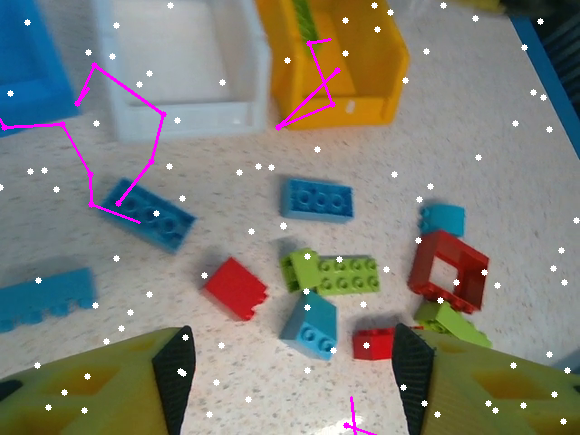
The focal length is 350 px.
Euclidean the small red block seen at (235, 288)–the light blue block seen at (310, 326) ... 6.3 cm
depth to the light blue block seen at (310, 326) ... 26.5 cm
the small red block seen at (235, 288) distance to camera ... 26.1 cm
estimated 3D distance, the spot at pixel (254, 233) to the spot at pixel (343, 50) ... 24.7 cm
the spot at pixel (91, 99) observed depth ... 29.7 cm
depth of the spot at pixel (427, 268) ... 33.5 cm
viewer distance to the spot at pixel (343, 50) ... 40.7 cm
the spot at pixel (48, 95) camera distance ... 23.3 cm
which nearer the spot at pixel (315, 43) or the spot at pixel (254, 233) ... the spot at pixel (254, 233)
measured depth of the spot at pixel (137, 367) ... 6.7 cm
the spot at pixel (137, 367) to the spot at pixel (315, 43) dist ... 37.1 cm
